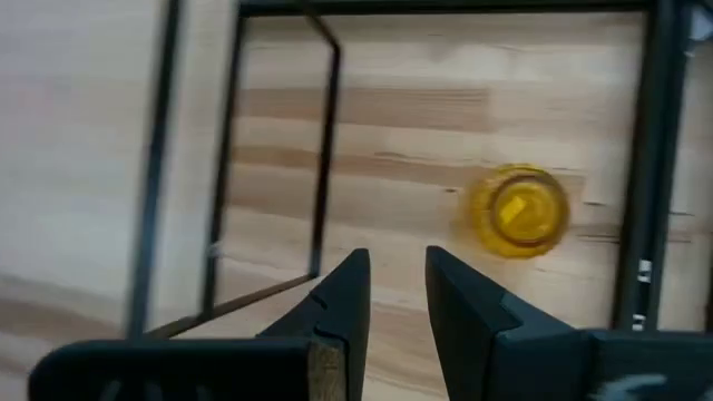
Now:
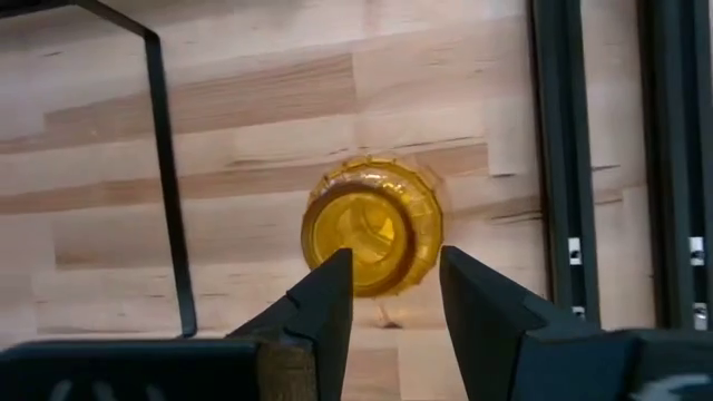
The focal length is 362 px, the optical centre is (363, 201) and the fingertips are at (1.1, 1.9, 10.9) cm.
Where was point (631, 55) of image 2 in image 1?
out of view
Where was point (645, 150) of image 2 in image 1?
out of view
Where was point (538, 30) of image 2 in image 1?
[646, 101]
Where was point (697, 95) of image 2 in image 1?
out of view
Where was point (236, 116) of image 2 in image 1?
[390, 118]
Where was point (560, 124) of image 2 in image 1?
[651, 172]
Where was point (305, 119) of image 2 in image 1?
[443, 131]
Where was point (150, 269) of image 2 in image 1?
[295, 220]
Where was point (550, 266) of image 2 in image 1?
[621, 280]
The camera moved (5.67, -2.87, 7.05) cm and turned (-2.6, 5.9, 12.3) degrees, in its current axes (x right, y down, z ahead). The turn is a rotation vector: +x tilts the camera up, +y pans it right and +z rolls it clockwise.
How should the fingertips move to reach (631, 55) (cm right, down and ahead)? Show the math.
Same point in image 1: out of view, so can't triangulate
Depth by eye ≈ 19.2 cm
Right of the camera ≈ 14.4 cm
Down from the camera ≈ -7.9 cm
From the fingertips = (right, down, depth) - fingertips = (14.4, -7.9, 19.2) - (1.1, 1.9, 10.9) = (13.3, -9.8, 8.3) cm
Between the fingers? no
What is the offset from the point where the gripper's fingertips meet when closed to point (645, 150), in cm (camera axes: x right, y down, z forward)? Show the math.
Same point in image 1: out of view, so can't triangulate
Depth by eye ≈ 19.3 cm
Right of the camera ≈ 15.3 cm
Down from the camera ≈ -2.7 cm
From the fingertips = (right, down, depth) - fingertips = (15.3, -2.7, 19.3) - (1.1, 1.9, 10.9) = (14.2, -4.6, 8.4) cm
Between the fingers? no
